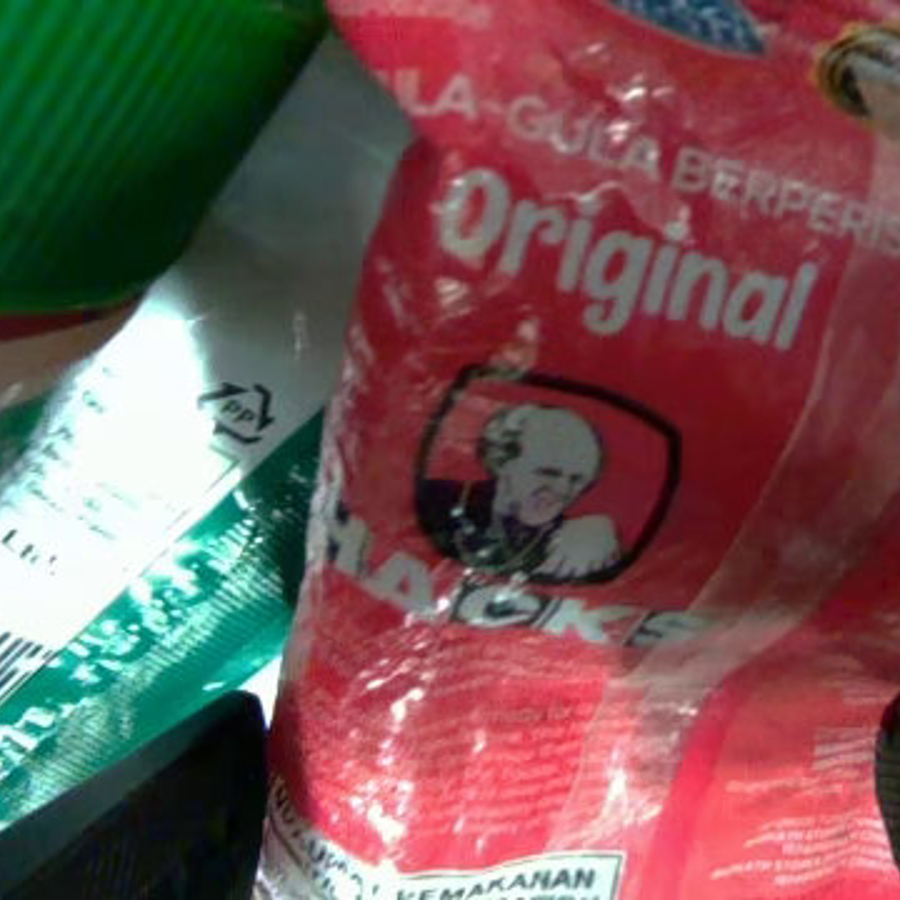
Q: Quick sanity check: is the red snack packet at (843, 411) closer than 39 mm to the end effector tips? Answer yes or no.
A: no
